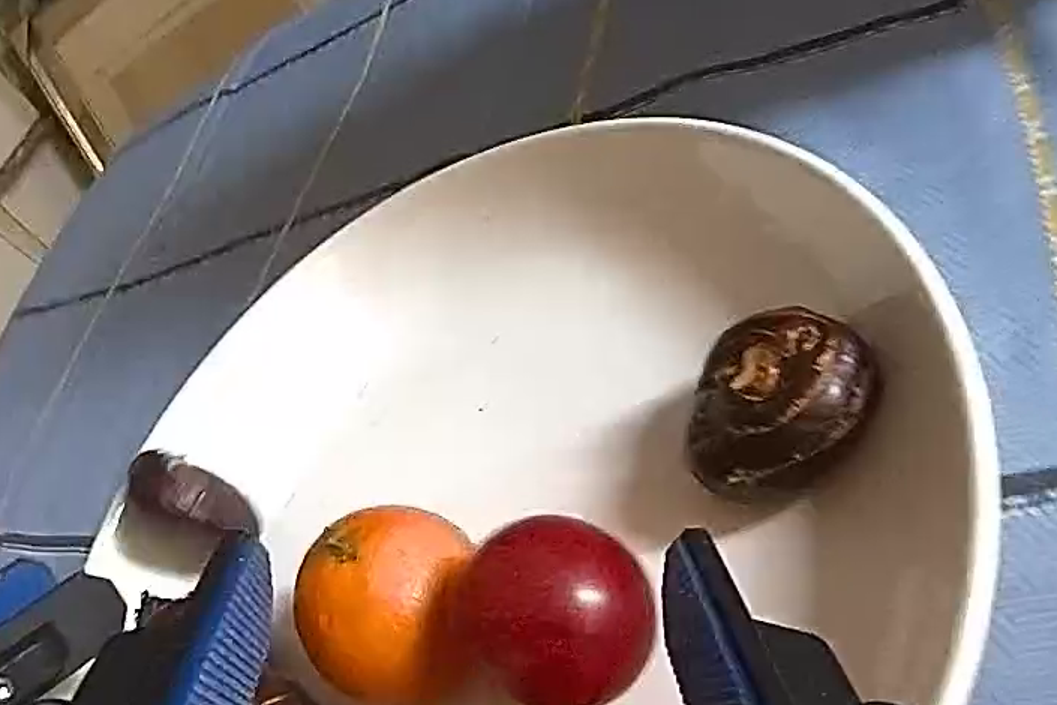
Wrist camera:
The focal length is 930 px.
**Compute the depth of the white plate at pixel 492,347 in camera coordinates.
[a] 47.2 centimeters
[b] 26.9 centimeters**
b

**Q: distance between the white plate at pixel 492,347 and the dark red round fruit at pixel 550,597?
[a] 7.9 centimeters
[b] 11.6 centimeters
[c] 24.6 centimeters
[d] 16.9 centimeters**
b

**I'm about to grab the dark red round fruit at pixel 550,597. How wide is it?
[a] 3.4 centimeters
[b] 6.6 centimeters**
a

**Tell me the distance from the viewpoint to the dark red round fruit at pixel 550,597.
[a] 10.2 centimeters
[b] 16.1 centimeters**
b

